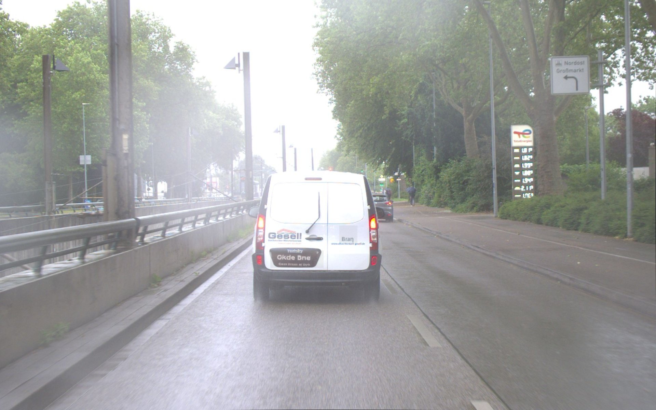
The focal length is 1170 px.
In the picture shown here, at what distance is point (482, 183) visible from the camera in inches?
2716

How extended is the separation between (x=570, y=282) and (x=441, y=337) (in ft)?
26.0

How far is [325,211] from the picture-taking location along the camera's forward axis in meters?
15.0

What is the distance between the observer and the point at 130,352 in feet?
36.0

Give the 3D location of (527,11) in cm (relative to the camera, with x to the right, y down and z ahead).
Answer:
(1078, -1005, 6247)

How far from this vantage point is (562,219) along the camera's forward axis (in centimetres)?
4111

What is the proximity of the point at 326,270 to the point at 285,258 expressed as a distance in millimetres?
560

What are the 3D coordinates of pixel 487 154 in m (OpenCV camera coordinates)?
(10.06, -2.89, 72.85)

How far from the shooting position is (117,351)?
10.5 meters

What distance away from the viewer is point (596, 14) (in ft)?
150

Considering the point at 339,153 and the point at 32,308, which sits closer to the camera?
the point at 32,308

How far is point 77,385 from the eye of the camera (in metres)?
8.86

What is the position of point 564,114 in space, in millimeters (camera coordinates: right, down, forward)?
(10114, -3640, 49696)

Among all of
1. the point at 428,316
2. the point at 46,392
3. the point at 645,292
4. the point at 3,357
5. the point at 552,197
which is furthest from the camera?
the point at 552,197

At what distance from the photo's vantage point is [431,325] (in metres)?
13.3

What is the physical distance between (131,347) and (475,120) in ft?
207

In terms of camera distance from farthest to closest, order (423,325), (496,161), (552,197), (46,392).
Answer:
(496,161), (552,197), (423,325), (46,392)

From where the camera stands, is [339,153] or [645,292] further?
[645,292]

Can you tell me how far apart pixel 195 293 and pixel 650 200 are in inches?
803

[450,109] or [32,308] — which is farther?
[450,109]

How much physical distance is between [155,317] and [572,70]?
85.9ft

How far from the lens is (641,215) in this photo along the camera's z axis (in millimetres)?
30025

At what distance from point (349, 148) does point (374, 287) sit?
5.96 ft
